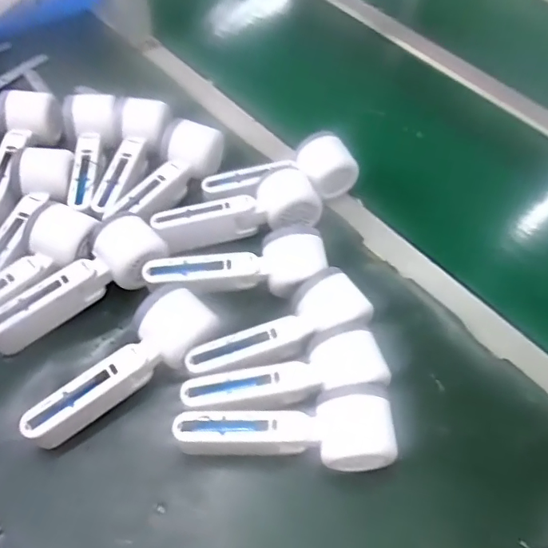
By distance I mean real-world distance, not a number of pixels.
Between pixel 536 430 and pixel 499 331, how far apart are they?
0.334 feet

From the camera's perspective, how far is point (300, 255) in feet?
1.55

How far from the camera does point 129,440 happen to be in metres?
0.41

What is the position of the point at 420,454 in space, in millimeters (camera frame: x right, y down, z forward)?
(123, 151, 430)

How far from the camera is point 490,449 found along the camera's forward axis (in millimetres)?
426

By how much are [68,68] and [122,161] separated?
0.884 feet

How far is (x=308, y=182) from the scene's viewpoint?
52.7cm

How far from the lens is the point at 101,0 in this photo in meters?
0.76

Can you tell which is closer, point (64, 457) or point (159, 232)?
point (64, 457)

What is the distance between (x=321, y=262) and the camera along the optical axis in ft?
1.57

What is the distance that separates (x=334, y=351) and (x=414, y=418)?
0.318 feet

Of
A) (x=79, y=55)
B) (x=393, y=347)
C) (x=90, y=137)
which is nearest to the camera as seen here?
(x=393, y=347)

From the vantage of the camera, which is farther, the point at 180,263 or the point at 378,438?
the point at 180,263

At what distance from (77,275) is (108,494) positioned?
18.2cm

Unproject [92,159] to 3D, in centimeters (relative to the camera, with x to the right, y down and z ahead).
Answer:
(-18.8, -11.9, 53.0)

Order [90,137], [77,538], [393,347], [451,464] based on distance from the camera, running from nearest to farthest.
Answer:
[77,538], [451,464], [393,347], [90,137]

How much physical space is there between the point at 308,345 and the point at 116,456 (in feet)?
0.58

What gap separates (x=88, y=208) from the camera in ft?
1.64

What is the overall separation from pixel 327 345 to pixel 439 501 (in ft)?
0.50

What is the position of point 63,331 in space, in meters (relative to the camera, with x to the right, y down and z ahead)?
(-0.190, 0.052, 0.463)

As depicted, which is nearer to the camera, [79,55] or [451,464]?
[451,464]

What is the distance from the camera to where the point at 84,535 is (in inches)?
14.73

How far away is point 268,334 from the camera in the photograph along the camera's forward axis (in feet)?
1.41
